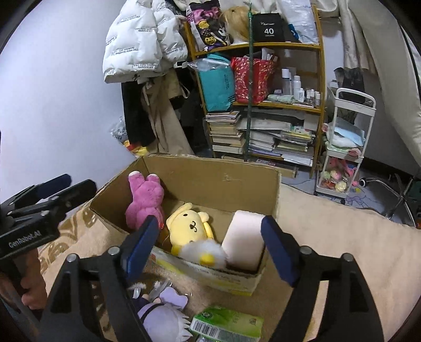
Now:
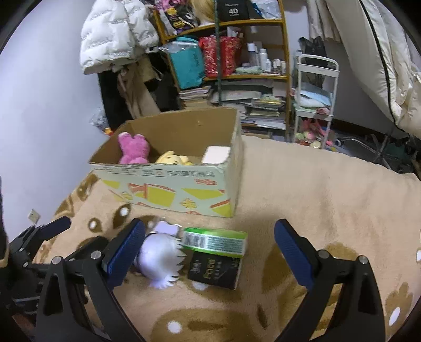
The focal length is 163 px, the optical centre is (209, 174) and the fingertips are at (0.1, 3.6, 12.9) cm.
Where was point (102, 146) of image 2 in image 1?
[108, 185]
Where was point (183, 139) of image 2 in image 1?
[206, 191]
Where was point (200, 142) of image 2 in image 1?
[227, 199]
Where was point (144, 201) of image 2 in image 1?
[151, 260]
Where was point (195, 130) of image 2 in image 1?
[221, 184]
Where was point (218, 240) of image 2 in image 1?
[230, 335]
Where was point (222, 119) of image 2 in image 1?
[258, 179]
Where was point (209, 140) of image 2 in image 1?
[238, 200]
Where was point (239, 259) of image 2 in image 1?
out of view
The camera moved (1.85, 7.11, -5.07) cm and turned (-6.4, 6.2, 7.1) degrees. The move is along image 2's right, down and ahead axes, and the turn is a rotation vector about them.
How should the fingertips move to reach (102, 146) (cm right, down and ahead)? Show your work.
In image 1: (108, 185)
Lens distortion: too large to triangulate
Depth ≈ 25.5 cm
Right of the camera ≈ -20.3 cm
Down from the camera ≈ -5.3 cm
From the fingertips = (right, down, depth) - fingertips = (-20.3, -5.3, 25.5) - (0.1, 3.6, 12.9) = (-20.4, -8.9, 12.6) cm
Between the fingers? no
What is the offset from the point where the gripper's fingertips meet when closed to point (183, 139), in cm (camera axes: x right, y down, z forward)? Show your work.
In image 1: (206, 191)
Lens distortion: small
With the camera's turn undone = (206, 191) rotated by (6.4, -6.2, -7.1) degrees = (189, 174)
Disparity in y = 174 - 139 = 35 px
Pixels from centre = 174 - 174 = 0 px
Depth = (focal length × move down - pixels from centre × move ahead) / disparity = (163 × 7.11 - 0 × (-5.07)) / 35 = (1158.93 - 0) / 35 = 1158.93 / 35 = 33.1 cm
Right of the camera ≈ -5.5 cm
Down from the camera ≈ -7.2 cm
From the fingertips = (right, down, depth) - fingertips = (-5.5, -7.2, 33.1) - (0.1, 3.6, 12.9) = (-5.6, -10.8, 20.2) cm
Between the fingers? no
